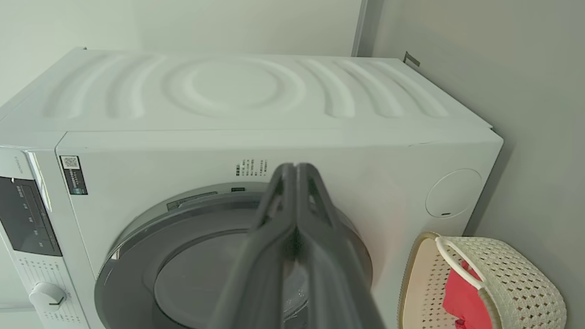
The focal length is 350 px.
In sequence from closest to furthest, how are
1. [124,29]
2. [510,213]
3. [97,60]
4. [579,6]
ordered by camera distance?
[579,6], [510,213], [97,60], [124,29]

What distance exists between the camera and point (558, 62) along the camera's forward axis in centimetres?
49.3

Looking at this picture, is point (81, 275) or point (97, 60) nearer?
point (81, 275)

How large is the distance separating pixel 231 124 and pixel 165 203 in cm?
15.1

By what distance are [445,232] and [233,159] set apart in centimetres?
37.8

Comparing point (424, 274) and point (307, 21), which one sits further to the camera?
point (307, 21)

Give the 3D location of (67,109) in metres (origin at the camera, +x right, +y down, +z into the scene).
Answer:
(-0.360, -0.088, 0.547)

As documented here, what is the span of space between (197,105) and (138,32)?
51.7cm

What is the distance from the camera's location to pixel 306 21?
96.5 centimetres

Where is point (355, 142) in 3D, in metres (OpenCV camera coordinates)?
(0.087, -0.031, 0.495)

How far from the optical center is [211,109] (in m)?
0.543

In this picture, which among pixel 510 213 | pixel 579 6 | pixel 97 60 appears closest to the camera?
pixel 579 6

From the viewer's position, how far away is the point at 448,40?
74.9 cm

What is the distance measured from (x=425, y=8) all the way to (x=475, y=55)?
22.4 cm

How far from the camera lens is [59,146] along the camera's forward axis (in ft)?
1.509

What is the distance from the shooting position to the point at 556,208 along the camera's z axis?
19.11 inches

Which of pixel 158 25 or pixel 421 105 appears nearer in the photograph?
pixel 421 105

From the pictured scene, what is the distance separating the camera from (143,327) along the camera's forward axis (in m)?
0.620

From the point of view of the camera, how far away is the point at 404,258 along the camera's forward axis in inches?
24.00

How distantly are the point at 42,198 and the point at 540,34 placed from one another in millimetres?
771

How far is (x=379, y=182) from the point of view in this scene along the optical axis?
52.3 cm

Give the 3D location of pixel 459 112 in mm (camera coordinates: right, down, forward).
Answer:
(277, -86, 591)

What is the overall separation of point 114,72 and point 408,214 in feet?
1.968
